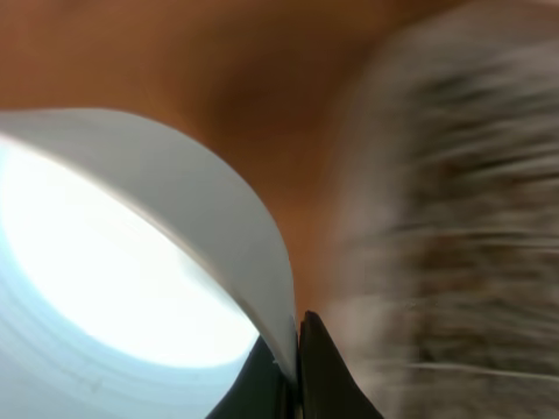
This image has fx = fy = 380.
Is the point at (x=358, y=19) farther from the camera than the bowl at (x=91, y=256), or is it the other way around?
point at (x=358, y=19)
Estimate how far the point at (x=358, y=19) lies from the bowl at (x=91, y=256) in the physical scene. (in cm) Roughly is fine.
23
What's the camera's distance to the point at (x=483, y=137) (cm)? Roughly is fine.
26
